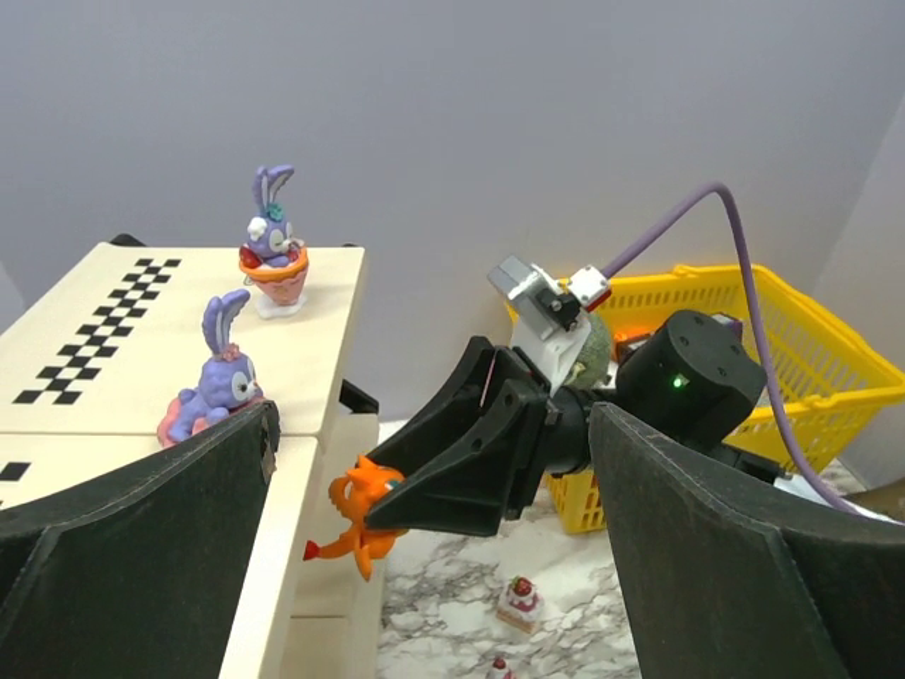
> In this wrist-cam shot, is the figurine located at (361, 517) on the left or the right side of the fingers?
left
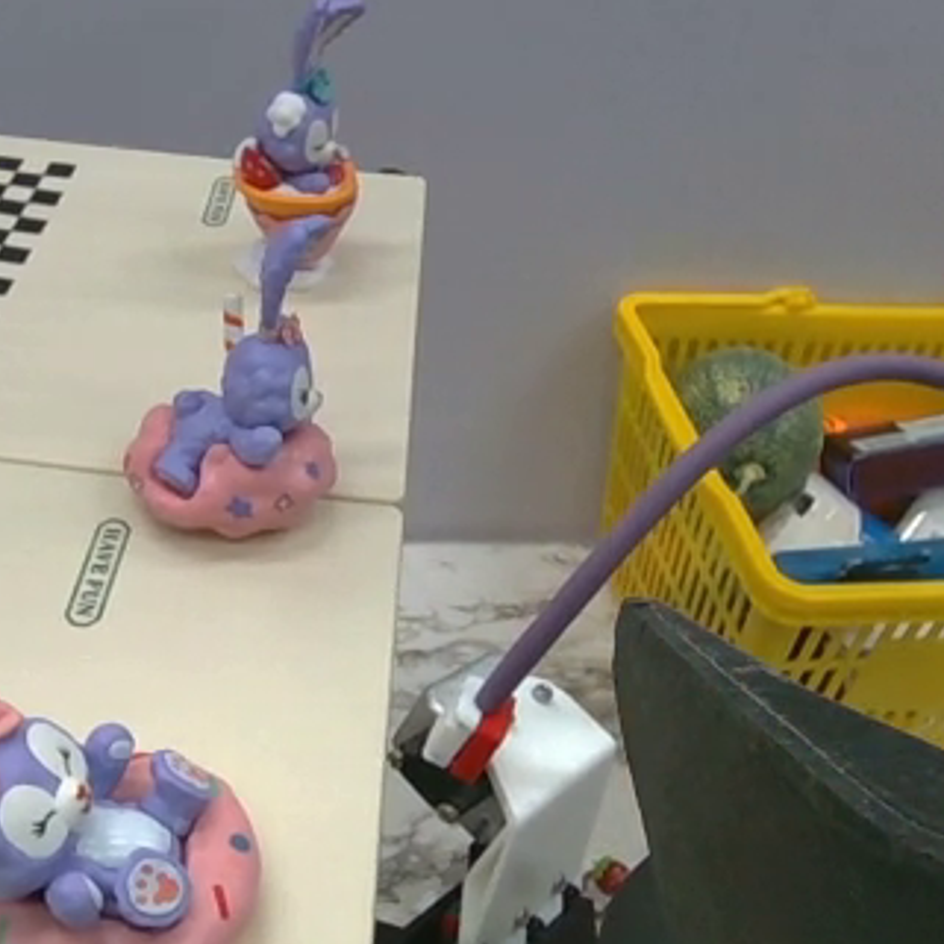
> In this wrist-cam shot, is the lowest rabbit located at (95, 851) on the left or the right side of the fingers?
left
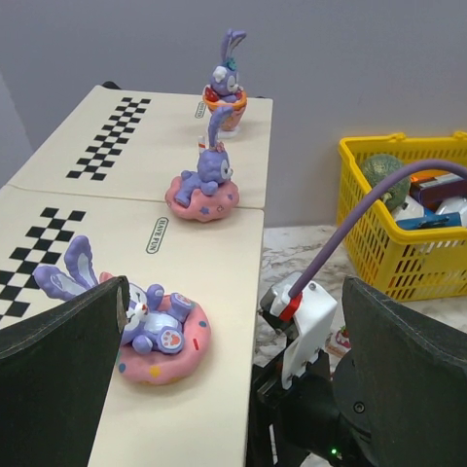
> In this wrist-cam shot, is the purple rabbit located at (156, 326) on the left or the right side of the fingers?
left
